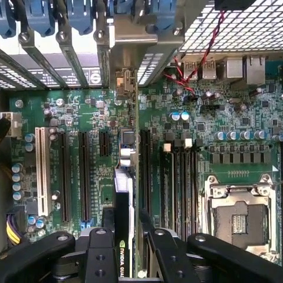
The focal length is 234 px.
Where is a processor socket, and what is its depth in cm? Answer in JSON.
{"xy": [238, 216], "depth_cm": 23.6}
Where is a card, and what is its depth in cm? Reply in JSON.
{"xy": [123, 188], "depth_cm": 14.5}
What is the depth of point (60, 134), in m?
0.228
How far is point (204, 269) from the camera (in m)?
0.096
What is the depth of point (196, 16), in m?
0.123
